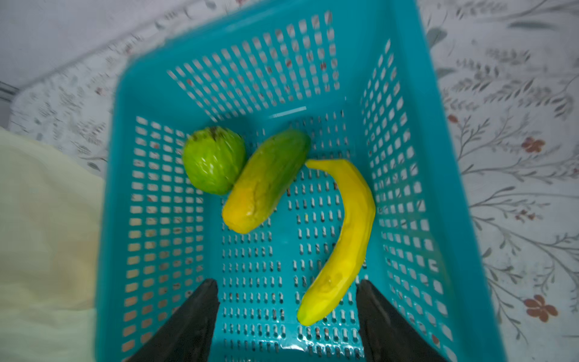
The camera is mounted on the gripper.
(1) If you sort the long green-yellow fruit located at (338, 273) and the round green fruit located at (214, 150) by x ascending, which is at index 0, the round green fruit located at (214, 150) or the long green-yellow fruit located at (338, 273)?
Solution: The round green fruit
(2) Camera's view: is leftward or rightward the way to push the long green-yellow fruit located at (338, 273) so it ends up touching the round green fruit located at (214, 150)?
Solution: Leftward
